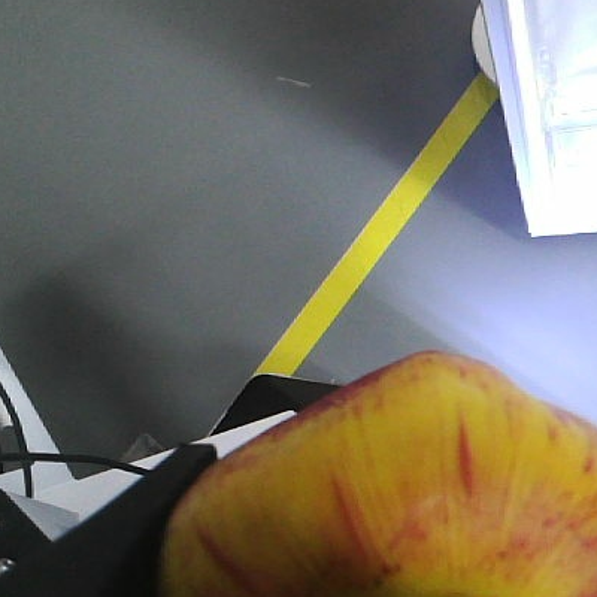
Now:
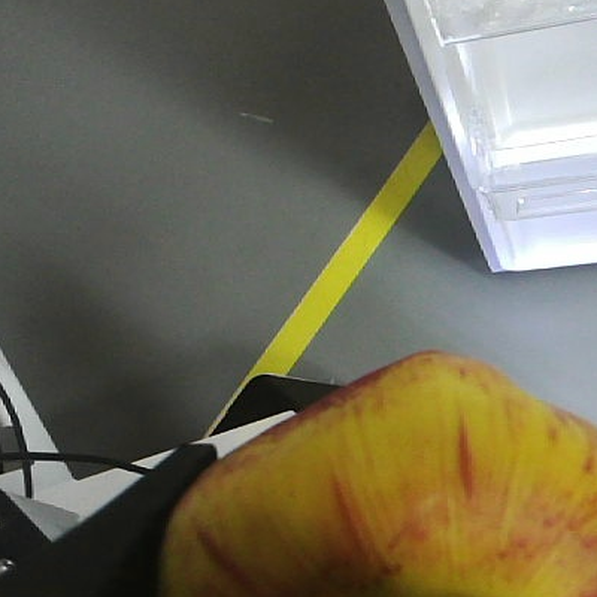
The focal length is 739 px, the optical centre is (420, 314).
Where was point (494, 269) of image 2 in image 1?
[533, 233]
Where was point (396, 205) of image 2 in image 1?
[434, 170]
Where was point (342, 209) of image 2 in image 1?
[376, 178]
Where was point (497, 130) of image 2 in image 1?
[560, 76]
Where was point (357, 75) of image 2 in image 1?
[394, 42]
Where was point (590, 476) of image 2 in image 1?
on the gripper
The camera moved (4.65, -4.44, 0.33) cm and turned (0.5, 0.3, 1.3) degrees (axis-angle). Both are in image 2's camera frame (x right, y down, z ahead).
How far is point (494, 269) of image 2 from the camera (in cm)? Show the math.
Same point in image 1: (533, 233)
Lens distortion: small
With the camera's turn undone = (533, 233) rotated by (-0.5, -0.3, -1.3) degrees = (527, 237)
Shift in x = 527 − 494 = 33 px
Pixels from centre = 527 − 420 = 107 px
Depth = (focal length × move right − pixels from centre × move ahead) / shift = (739 × 4.65 − 107 × 0.33) / 33 = (3436.35 − 35.31) / 33 = 3401.04 / 33 = 103.1 cm
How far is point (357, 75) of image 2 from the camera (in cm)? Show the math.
Same point in image 1: (394, 42)
Lens distortion: small
With the camera's turn undone = (394, 42) rotated by (-0.5, -0.3, -1.3) degrees = (384, 50)
Shift in x = 384 − 357 = 27 px
Pixels from centre = 384 − 420 = -36 px
Depth = (focal length × move right − pixels from centre × move ahead) / shift = (739 × 4.65 − (-36) × 0.33) / 27 = (3436.35 − (-11.88)) / 27 = 3448.23 / 27 = 127.7 cm
